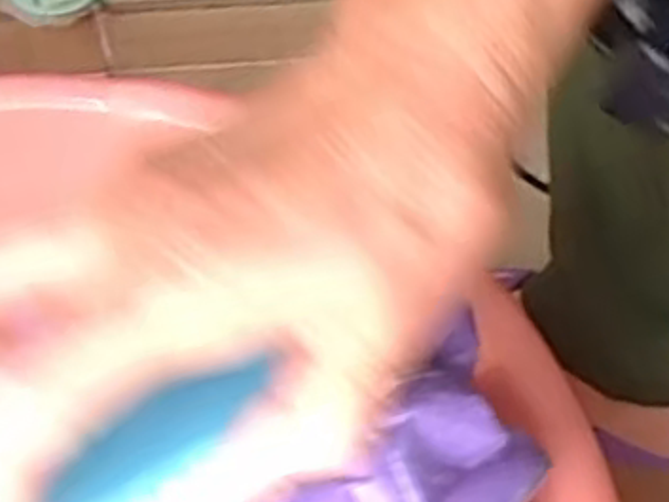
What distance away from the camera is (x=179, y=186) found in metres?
0.240

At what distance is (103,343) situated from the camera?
8.77 inches

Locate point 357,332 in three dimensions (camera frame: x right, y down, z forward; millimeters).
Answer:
(5, 18, 243)

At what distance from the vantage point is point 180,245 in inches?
9.12

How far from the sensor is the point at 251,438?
0.819ft

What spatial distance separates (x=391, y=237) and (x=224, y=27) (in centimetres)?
55.3

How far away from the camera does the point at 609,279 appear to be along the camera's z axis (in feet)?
1.643

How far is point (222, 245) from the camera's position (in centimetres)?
23.1

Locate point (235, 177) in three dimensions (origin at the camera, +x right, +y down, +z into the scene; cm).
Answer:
(-2.2, -1.7, 24.6)

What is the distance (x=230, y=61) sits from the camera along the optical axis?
0.789 m

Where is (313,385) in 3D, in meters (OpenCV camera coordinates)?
(-0.005, 0.030, 0.247)

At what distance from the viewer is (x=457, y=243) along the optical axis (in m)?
0.245

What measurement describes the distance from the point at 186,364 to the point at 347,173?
5.4 cm

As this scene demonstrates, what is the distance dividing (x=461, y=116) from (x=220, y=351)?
0.241 feet

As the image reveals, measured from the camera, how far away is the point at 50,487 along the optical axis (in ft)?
0.750
